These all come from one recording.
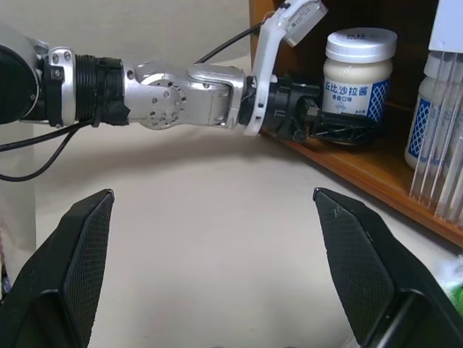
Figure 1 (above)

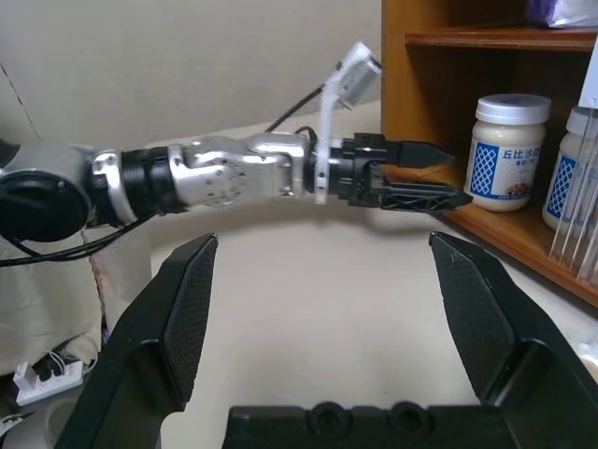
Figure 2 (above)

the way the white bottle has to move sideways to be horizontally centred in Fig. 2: left.
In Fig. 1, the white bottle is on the right.
